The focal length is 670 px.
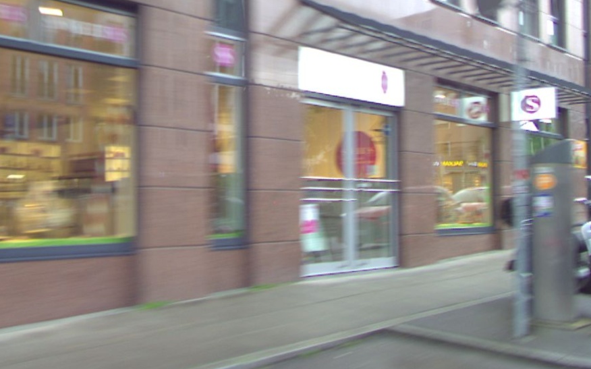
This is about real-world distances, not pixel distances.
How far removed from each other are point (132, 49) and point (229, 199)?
2.48m

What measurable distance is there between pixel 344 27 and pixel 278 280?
12.4 ft

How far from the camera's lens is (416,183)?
11631 millimetres

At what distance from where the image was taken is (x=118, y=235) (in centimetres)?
731

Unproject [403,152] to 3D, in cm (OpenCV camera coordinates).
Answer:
(172, -52, 1153)

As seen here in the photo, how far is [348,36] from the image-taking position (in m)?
10.3

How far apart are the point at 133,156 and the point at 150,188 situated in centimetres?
39

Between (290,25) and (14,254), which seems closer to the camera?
(14,254)

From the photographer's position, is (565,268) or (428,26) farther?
(428,26)

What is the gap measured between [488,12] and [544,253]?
8.34 metres

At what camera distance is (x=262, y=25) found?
880cm

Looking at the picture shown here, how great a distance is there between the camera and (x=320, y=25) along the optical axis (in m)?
9.57

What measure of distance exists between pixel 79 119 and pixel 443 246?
8487 mm

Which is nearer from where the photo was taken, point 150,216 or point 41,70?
point 150,216

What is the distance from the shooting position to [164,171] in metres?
7.47

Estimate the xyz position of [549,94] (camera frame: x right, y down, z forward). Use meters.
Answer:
(4.85, -1.71, 14.23)

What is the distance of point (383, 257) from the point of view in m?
11.1

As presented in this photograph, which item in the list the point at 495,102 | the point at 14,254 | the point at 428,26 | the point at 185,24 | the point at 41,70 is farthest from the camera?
the point at 495,102

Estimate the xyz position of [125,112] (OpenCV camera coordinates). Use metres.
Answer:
(-1.95, -0.79, 7.47)

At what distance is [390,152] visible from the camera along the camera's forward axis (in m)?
11.7

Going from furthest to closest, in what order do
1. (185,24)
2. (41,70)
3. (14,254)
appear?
(41,70) > (185,24) > (14,254)

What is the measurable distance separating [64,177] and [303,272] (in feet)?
11.6

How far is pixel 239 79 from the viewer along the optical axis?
8646 mm
